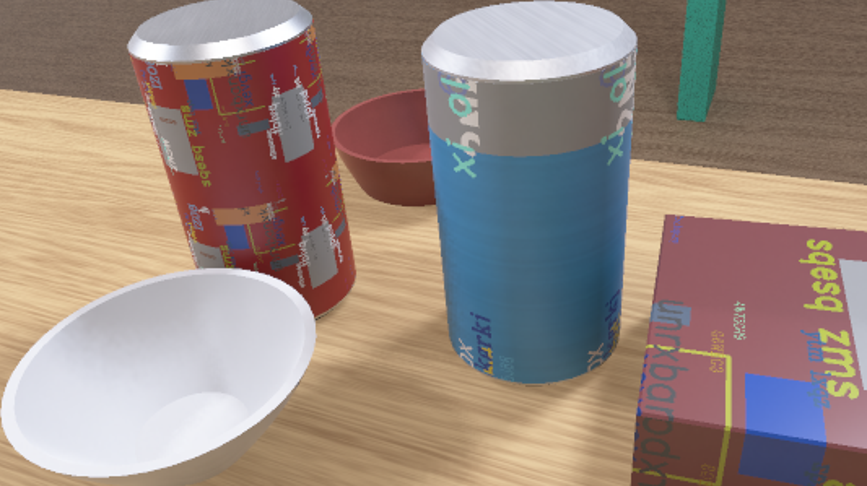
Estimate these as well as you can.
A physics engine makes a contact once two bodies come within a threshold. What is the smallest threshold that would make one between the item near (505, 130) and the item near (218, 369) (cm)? about 4.9 cm
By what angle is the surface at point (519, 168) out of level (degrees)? about 90 degrees
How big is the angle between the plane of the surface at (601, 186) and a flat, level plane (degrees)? about 90 degrees
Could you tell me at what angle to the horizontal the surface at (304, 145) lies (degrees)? about 90 degrees
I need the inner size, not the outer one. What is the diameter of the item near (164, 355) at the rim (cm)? about 9.1 cm
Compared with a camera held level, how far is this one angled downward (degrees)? about 33 degrees
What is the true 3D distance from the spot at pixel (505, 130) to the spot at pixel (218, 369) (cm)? about 14.4 cm
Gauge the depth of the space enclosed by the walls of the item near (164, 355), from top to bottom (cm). about 3.6 cm
